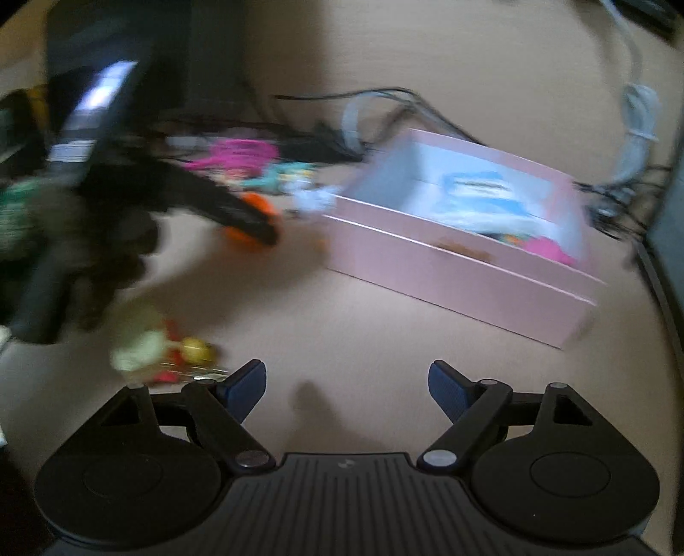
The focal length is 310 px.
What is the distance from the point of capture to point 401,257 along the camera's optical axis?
211mm

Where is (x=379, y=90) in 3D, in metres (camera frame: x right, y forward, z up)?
(0.041, 0.356, 0.253)

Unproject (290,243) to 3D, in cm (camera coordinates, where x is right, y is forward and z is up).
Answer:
(-5.2, 28.6, 3.9)

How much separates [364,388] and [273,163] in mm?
337

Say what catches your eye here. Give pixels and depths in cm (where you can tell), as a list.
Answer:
- pink box (449,265): 19.5 cm
- orange toy (262,204)

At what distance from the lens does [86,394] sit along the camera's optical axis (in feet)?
0.544

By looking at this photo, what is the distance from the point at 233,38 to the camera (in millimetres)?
271

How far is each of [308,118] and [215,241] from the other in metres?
0.287

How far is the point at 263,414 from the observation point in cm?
17.2

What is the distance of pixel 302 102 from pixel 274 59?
0.299 ft

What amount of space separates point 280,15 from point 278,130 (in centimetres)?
19.9

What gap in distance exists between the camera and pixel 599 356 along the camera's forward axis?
19.3 cm

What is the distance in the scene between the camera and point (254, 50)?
1.319 feet

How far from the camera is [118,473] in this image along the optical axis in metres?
0.041

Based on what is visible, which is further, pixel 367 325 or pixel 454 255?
pixel 367 325

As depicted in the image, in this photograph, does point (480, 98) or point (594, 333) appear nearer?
point (594, 333)

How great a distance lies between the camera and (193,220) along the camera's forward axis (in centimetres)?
31.9
